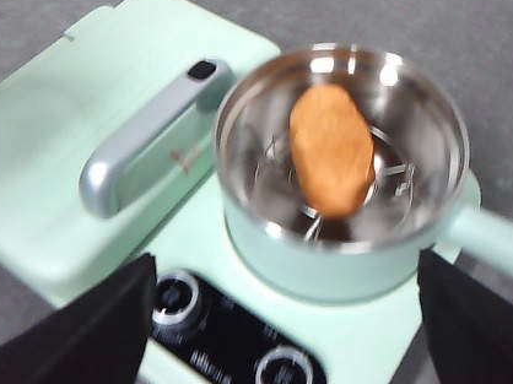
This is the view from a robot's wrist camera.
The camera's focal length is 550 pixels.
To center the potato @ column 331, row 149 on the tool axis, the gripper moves 2.8 cm to the right and 5.7 cm down.
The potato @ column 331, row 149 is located 21.7 cm from the end effector's fingertips.
